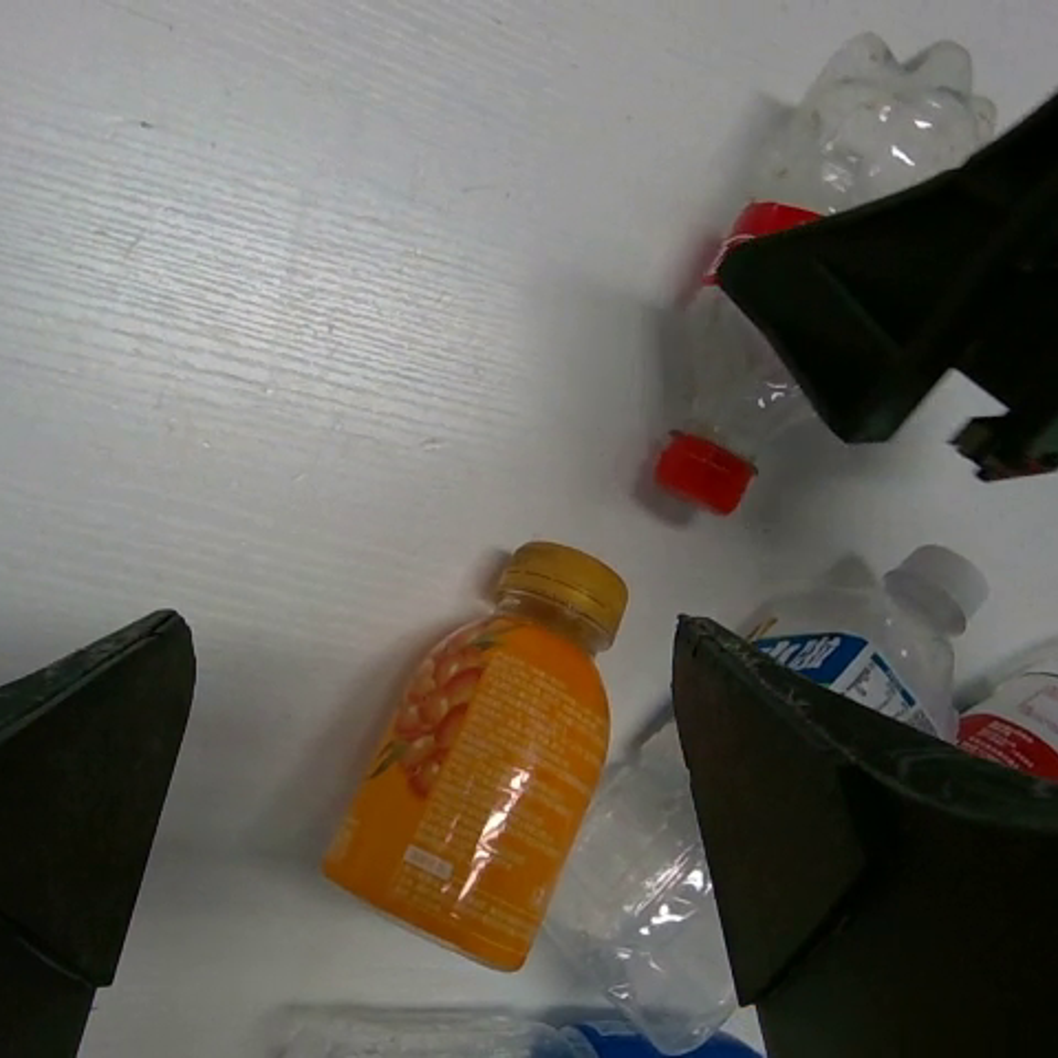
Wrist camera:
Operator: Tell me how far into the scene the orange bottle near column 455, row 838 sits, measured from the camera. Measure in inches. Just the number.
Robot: 8.8
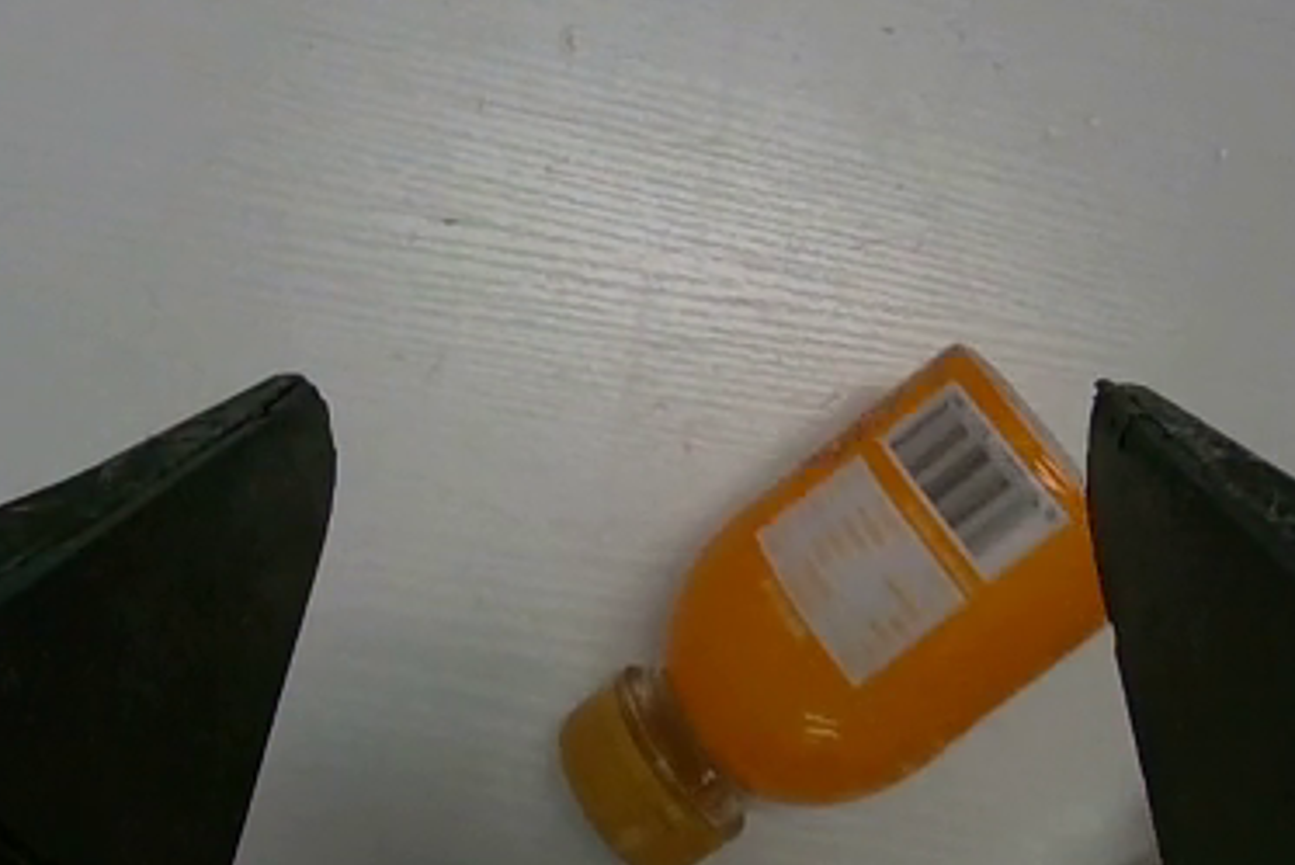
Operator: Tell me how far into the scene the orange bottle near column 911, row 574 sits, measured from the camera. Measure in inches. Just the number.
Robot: 10.0
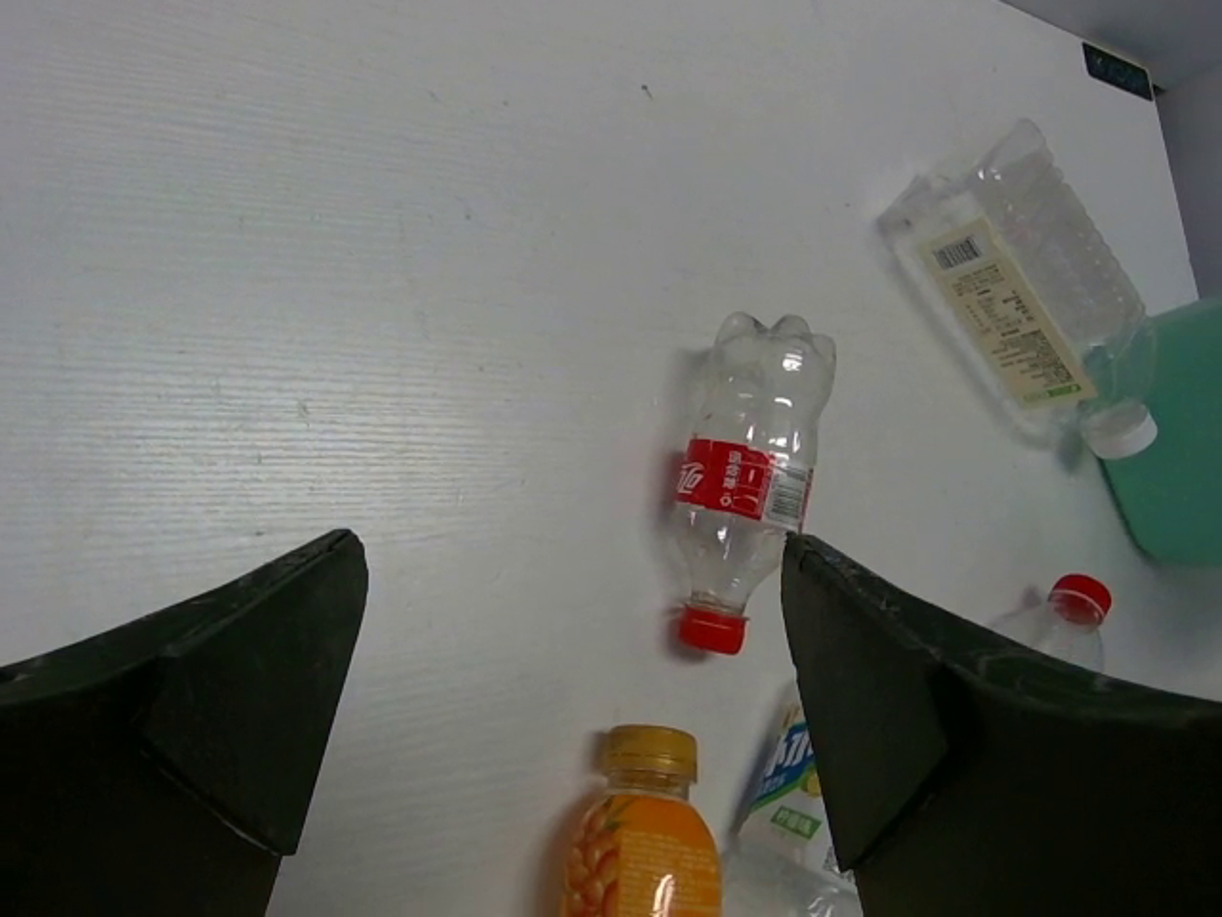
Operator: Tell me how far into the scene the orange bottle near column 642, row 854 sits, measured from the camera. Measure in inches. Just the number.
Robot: 11.0
